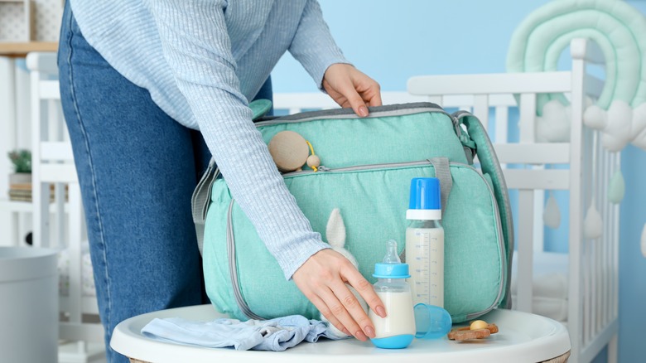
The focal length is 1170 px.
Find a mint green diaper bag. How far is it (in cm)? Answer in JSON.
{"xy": [369, 207], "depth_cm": 173.3}
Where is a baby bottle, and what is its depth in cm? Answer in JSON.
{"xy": [426, 242], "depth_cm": 168.1}
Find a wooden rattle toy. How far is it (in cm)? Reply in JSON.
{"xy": [292, 152], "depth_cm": 177.1}
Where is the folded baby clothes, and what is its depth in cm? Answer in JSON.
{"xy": [239, 333], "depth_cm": 159.4}
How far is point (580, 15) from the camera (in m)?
2.590
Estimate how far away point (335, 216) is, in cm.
171.7
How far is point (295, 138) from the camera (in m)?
1.778
